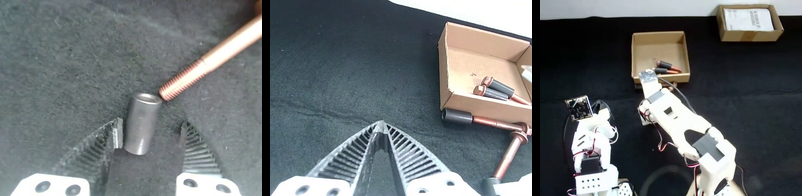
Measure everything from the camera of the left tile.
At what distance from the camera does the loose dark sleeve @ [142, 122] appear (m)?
0.111 meters
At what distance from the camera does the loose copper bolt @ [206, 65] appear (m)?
0.103 meters
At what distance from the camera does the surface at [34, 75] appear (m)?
0.117 meters
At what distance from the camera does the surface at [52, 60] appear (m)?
0.114 meters
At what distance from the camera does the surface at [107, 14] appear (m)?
0.106 meters
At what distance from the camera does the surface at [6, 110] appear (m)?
0.125 meters
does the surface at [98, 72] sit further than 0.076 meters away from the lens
yes
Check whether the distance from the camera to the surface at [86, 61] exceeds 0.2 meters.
no
